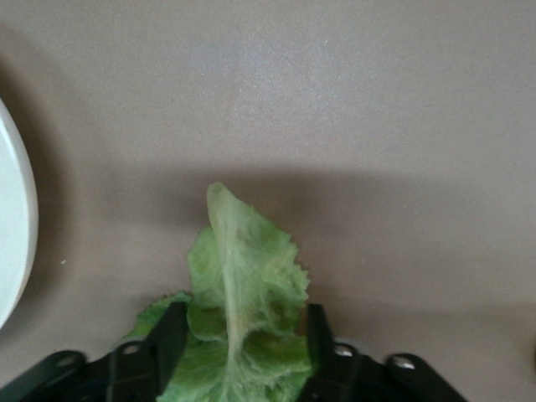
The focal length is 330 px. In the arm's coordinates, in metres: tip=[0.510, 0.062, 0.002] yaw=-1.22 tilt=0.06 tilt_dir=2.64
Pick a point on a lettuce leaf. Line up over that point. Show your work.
Lettuce leaf: at (242, 293)
Going straight down, the gripper lands at: (248, 320)
Gap right in the picture ≈ -0.001 m
Gap up in the picture ≈ 0.022 m
Picture right, in the arm's axes = (cos(yaw), sin(yaw)) = (cos(-1.22), sin(-1.22)) = (0.344, -0.939)
Picture up, in the arm's axes = (-sin(yaw), cos(yaw)) = (0.939, 0.344)
Move = gap right × picture right + gap up × picture up = -0.001 × (0.344, -0.939) + 0.022 × (0.939, 0.344) = (0.020, 0.009) m
Goal = tip + move = (0.510, 0.062) + (0.020, 0.009) = (0.530, 0.071) m
Length of the move = √(0.020² + 0.009²) = 0.022 m
Lined up before the move (within 0.02 m)? 0.022 ≥ 0.02, so no
